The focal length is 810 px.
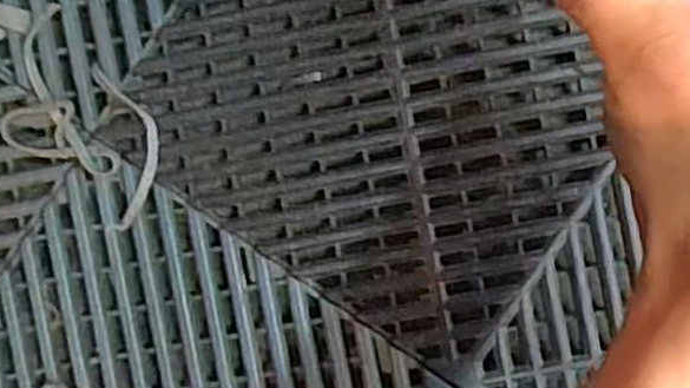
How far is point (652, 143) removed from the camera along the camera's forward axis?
0.597 ft

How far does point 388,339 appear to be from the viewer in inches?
14.20

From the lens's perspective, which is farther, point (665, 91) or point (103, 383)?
point (103, 383)

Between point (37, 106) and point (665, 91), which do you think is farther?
point (37, 106)

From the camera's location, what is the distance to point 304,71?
14.71 inches

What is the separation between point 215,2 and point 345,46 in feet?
0.21

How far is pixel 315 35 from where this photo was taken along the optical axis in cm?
37.3

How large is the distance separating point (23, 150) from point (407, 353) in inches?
7.76

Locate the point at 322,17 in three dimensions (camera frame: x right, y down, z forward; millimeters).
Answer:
(-10, -80, 373)

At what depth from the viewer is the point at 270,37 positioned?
0.38 m

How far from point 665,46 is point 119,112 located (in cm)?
26.6

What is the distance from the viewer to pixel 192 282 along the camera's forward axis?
372 millimetres

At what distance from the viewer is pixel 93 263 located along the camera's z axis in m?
0.38

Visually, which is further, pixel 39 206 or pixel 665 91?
pixel 39 206

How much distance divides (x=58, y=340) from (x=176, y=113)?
0.12 meters

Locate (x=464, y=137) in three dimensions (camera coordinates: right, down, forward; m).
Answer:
(0.054, -0.025, 0.364)

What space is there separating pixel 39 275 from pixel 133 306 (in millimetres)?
45

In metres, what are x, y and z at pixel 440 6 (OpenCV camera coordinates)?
(0.043, -0.084, 0.369)

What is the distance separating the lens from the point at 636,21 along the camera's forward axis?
18.1 centimetres

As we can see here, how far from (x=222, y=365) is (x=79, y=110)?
13.3 centimetres

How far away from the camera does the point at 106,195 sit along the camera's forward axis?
373 millimetres
